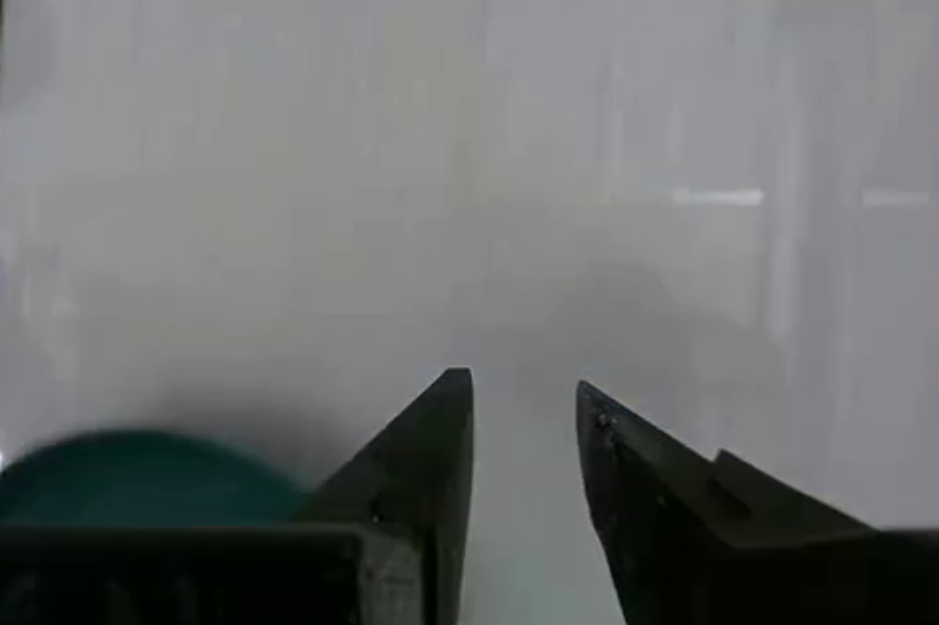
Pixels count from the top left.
How far is the teal plate seen at x=128, y=478 from the fingertips, broken down into sideways, up-down and forward-back in millimeters?
131 millimetres left, 97 millimetres down, 101 millimetres forward
